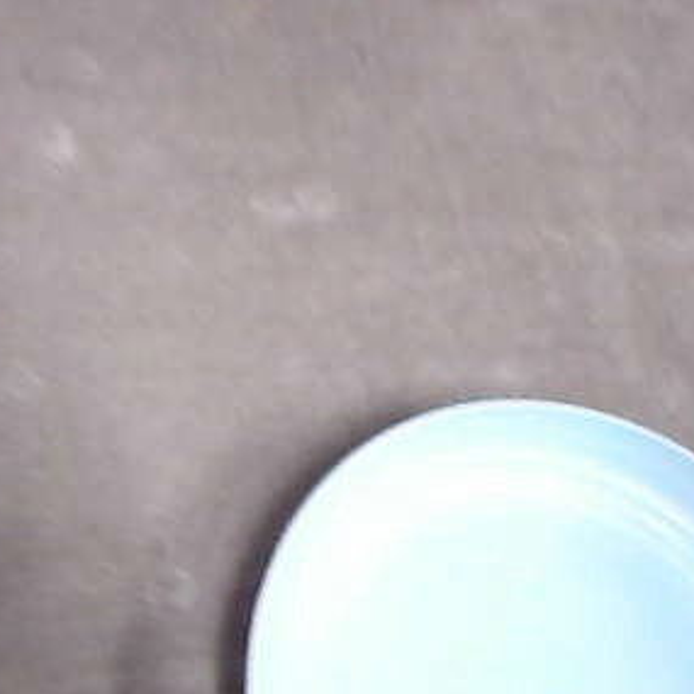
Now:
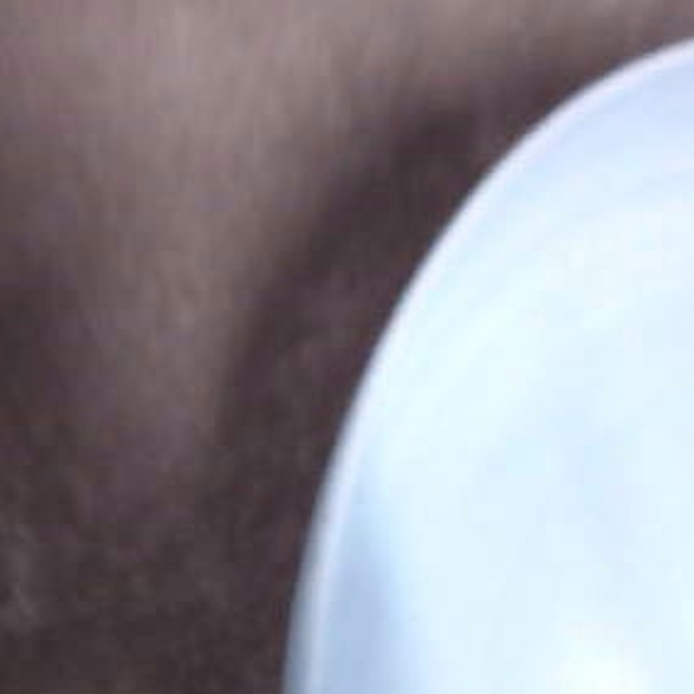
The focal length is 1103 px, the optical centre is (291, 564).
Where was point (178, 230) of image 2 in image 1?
[274, 435]
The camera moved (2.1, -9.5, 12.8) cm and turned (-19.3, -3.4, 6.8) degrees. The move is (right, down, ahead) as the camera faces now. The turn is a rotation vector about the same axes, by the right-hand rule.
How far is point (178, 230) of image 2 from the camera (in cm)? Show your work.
In image 1: (274, 435)
Lens distortion: small
Corrected for the turn = (274, 435) rotated by (19.3, 3.4, -6.8) degrees = (301, 27)
Disparity in y = 27 - 230 = -203 px
Pixels from centre = 27 - 564 = -537 px
Depth = (focal length * move down - pixels from centre * move ahead) / disparity = (1103 * (-9.5) - (-537) * 12.8) / (-203) = (-10478.5 - (-6873.6)) / (-203) = -3604.9 / (-203) = 17.8 cm
